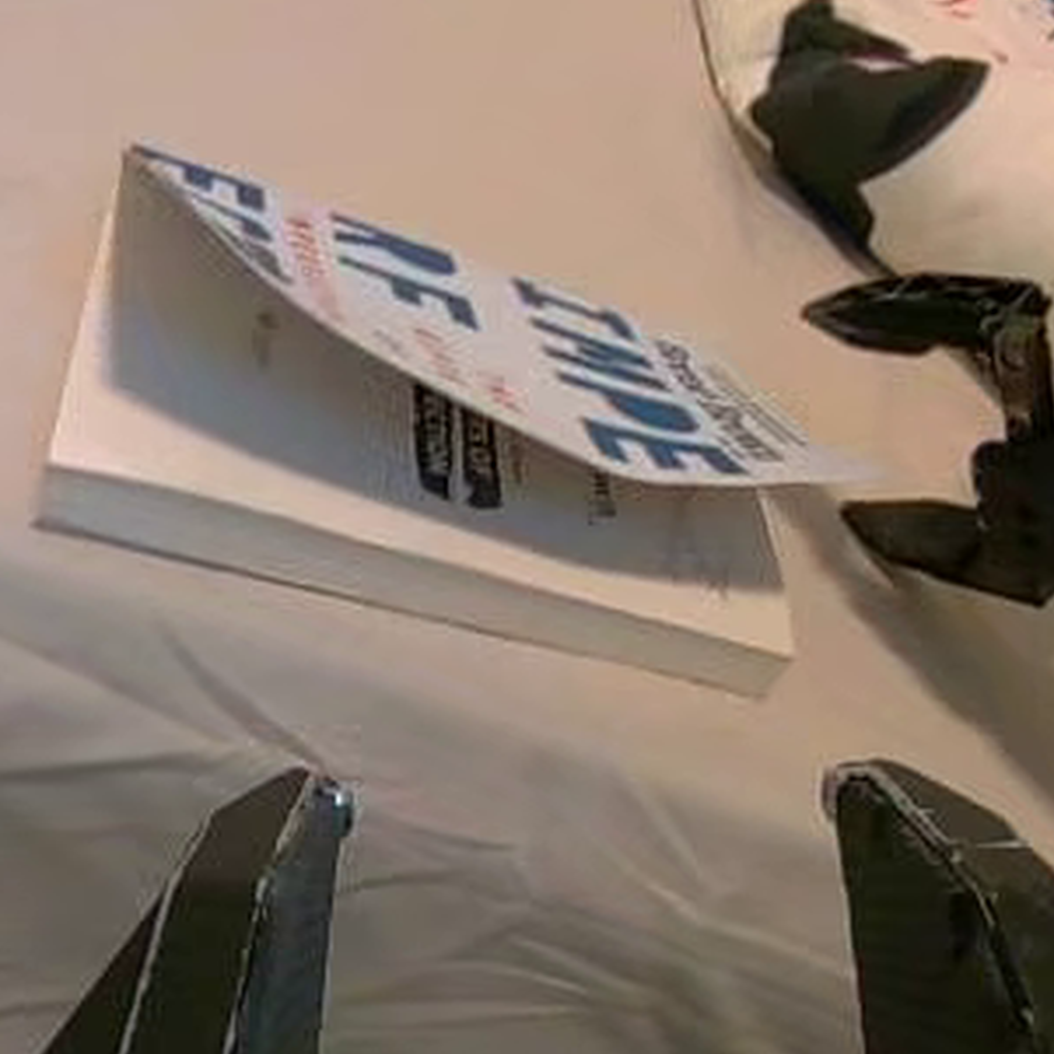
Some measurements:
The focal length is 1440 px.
If you measured the white booklet with a tape, what would you get along its longest side?
[a] 18.3 cm
[b] 134.7 cm
[c] 35.6 cm
[d] 69.2 cm
a
Please tell me the depth of the white booklet as seen from the camera.
[a] 35.6 cm
[b] 70.9 cm
a
